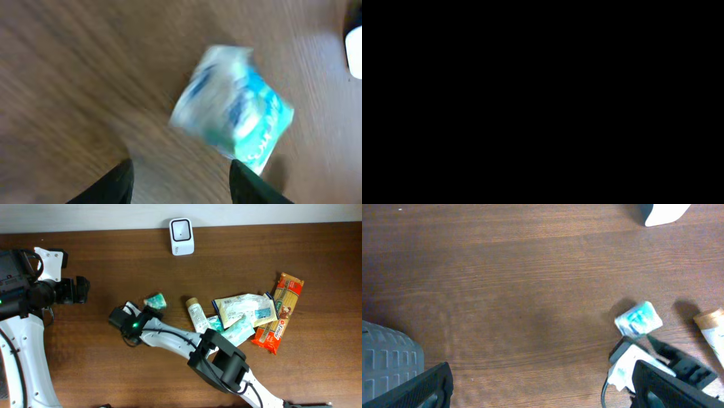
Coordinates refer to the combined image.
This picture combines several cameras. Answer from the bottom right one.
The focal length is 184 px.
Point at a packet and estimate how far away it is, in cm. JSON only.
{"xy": [638, 319], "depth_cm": 34.6}
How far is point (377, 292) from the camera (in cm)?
37.6
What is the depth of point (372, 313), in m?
0.365
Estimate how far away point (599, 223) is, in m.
0.433
